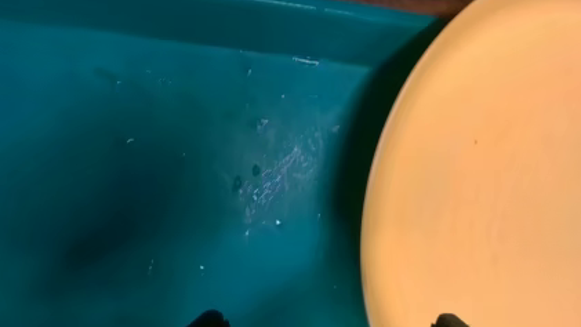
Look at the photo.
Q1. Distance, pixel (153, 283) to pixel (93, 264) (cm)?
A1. 1.9

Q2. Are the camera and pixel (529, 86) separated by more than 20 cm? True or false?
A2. False.

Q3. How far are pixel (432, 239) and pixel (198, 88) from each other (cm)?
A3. 9.6

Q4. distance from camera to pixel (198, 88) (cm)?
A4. 15.1

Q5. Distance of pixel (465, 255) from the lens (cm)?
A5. 15.9

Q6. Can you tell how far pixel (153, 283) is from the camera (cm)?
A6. 14.4

